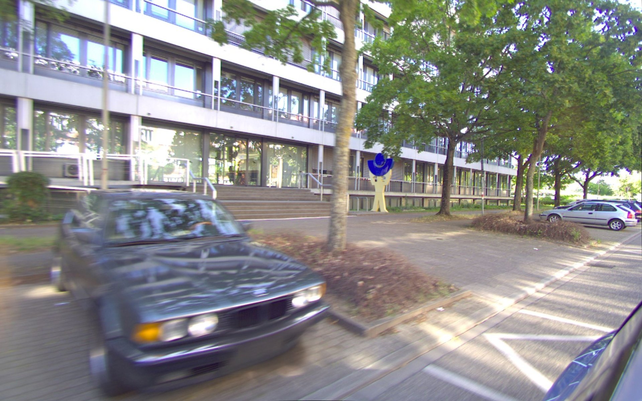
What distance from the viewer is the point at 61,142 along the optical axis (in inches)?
562

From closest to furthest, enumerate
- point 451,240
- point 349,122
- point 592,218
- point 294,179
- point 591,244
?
point 349,122 → point 451,240 → point 591,244 → point 592,218 → point 294,179

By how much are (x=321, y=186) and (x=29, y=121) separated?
596 inches

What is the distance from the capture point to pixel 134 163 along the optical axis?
15509 mm

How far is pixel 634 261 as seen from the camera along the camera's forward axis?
8.26 metres

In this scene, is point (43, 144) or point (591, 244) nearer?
point (591, 244)

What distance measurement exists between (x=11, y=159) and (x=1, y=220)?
6.17 m

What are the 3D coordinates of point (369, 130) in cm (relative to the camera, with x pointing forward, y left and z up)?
(1440, -228, 276)

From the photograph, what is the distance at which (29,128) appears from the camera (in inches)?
497

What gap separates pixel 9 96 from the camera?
1279cm

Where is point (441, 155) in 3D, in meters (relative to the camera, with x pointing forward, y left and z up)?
(32.39, -12.14, 3.85)

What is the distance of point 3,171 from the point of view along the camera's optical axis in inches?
515

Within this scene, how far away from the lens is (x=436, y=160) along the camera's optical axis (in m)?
31.9

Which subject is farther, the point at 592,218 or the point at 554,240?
the point at 592,218

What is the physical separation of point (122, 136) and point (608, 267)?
60.5ft

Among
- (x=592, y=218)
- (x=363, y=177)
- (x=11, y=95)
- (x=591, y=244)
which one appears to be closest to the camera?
(x=591, y=244)

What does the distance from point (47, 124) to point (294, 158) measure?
521 inches

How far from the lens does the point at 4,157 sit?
13085 mm

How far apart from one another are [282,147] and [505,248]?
1591 cm

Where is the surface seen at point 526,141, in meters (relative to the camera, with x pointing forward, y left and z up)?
(19.12, -12.08, 3.05)

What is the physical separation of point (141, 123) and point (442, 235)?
1500 centimetres

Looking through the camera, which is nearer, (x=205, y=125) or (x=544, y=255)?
(x=544, y=255)

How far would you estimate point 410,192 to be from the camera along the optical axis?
29.2 meters
